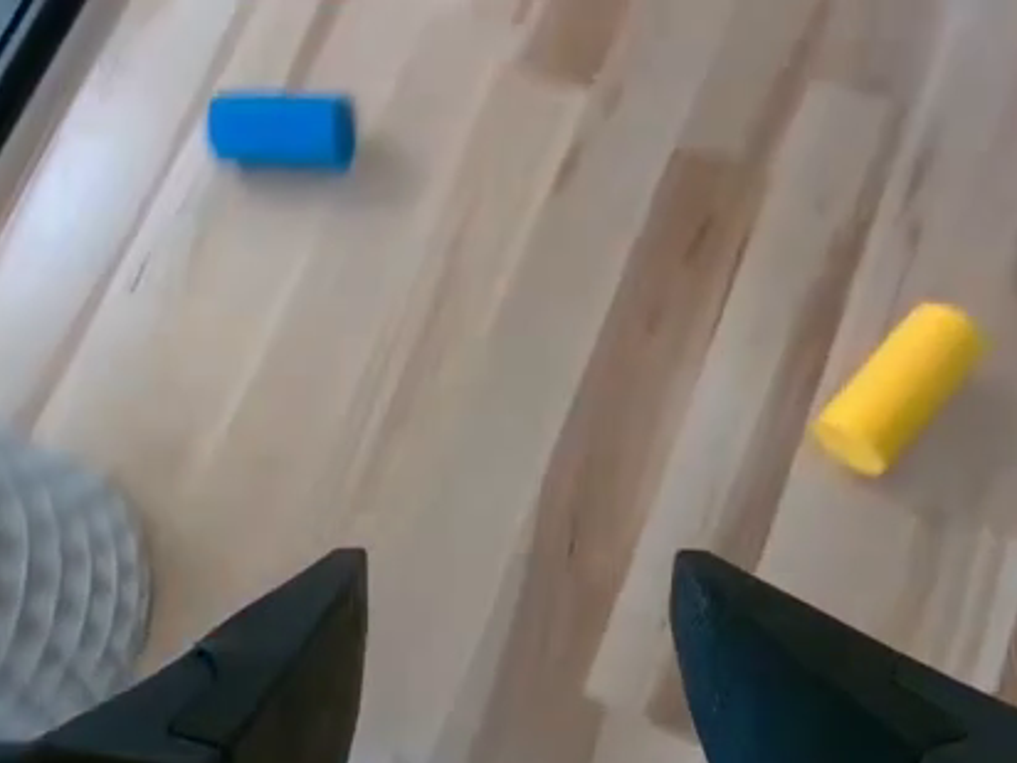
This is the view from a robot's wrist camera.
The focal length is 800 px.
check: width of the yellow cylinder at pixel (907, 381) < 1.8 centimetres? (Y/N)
N.
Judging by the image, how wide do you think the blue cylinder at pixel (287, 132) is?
Approximately 3.2 centimetres.
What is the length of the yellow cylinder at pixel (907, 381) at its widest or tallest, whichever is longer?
Roughly 6.6 centimetres.
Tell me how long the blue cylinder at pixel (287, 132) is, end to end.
around 6.6 centimetres
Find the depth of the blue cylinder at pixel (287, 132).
The camera is 35.1 centimetres from the blue cylinder at pixel (287, 132).
